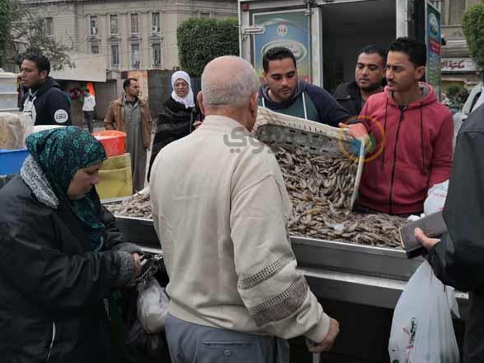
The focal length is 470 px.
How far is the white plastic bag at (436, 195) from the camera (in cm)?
199.2
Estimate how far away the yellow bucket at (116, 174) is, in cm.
296.7
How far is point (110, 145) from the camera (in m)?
2.980
